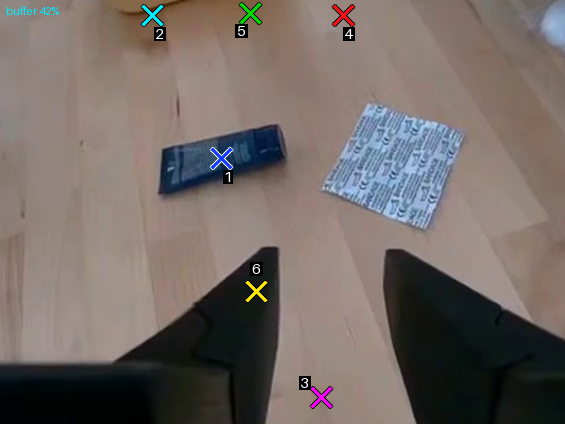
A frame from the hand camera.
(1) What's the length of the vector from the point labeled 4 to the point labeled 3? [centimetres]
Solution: 33.9 cm
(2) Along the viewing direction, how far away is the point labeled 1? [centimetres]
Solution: 35.8 cm
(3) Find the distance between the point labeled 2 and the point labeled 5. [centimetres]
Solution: 10.3 cm
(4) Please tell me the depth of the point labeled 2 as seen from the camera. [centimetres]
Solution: 47.4 cm
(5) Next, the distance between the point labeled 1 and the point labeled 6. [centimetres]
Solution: 28.6 cm
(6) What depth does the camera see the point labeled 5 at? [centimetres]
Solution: 45.8 cm
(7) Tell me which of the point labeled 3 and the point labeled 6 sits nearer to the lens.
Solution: The point labeled 6
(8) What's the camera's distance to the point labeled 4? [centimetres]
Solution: 44.1 cm
